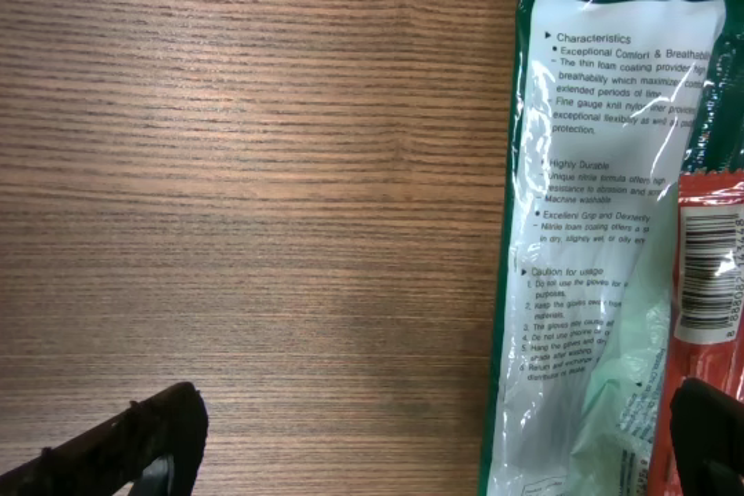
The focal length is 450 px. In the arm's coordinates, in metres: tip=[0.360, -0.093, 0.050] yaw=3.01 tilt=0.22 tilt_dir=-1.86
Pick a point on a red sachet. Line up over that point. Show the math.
Red sachet: pixel (736, 239)
Where the gripper would land: (430, 308)
Offset right in the picture ≈ 0.066 m
Offset up in the picture ≈ 0.035 m
Picture right, in the arm's axes = (cos(yaw), sin(yaw)) = (cos(3.01), sin(3.01)) = (-0.991, 0.131)
Picture up, in the arm's axes = (-sin(yaw), cos(yaw)) = (-0.131, -0.991)
Move = offset right × picture right + offset up × picture up = 0.066 × (-0.991, 0.131) + 0.035 × (-0.131, -0.991) = (-0.070, -0.026) m
Target = tip + move = (0.360, -0.093) + (-0.070, -0.026) = (0.290, -0.119) m
Distance to move = √((-0.070)² + (-0.026)²) = 0.075 m
Lined up already (within 0.02 m)? 0.075 ≥ 0.02, so no
